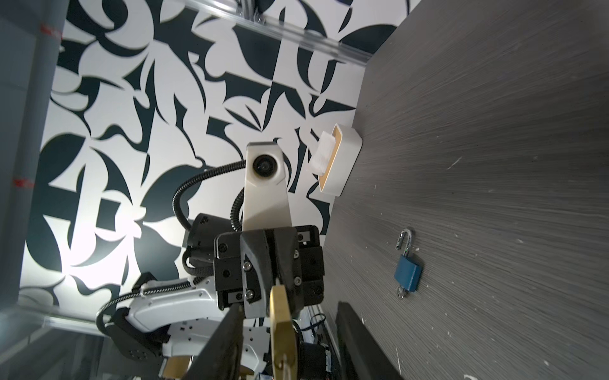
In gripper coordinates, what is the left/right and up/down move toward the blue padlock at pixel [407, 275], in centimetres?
Right 16.1 cm / down 13.7 cm.

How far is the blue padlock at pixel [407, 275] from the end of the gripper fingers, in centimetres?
~25.7 cm.

